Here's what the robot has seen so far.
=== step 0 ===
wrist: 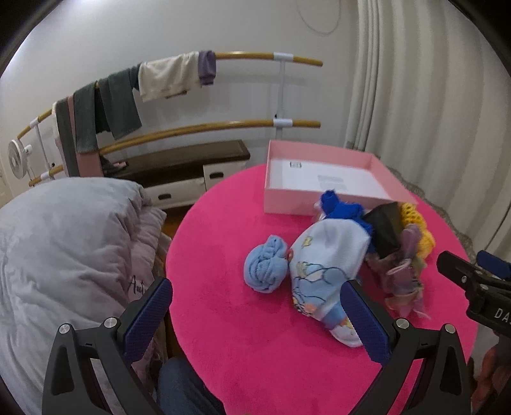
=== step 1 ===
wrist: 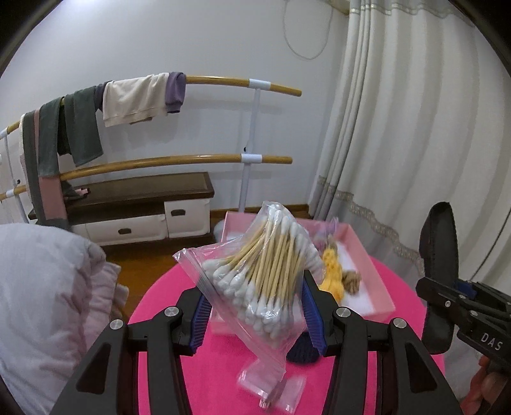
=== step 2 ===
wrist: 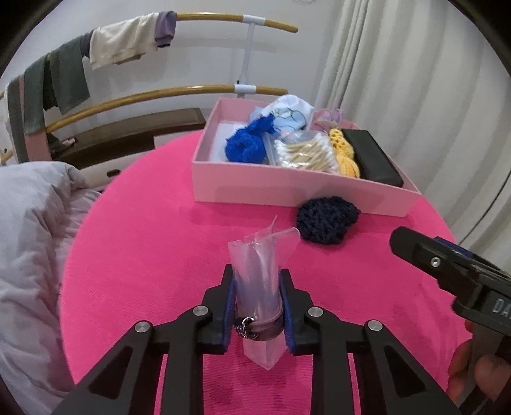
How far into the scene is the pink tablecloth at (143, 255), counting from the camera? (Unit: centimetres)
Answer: 13.2 cm.
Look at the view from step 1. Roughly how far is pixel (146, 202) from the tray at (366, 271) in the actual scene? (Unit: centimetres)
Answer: 119.2 cm.
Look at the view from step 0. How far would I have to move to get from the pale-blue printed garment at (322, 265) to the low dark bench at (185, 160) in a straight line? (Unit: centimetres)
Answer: 151.0 cm.
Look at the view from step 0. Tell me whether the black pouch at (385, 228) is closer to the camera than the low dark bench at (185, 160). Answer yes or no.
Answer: Yes.
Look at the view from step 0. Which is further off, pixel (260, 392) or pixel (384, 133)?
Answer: Pixel (384, 133).
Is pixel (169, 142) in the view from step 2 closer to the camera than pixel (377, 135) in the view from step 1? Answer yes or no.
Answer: Yes.
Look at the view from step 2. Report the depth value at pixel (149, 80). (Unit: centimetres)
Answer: 95.1 cm.
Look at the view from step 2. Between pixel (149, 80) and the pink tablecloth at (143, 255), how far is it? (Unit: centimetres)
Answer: 139.8 cm.
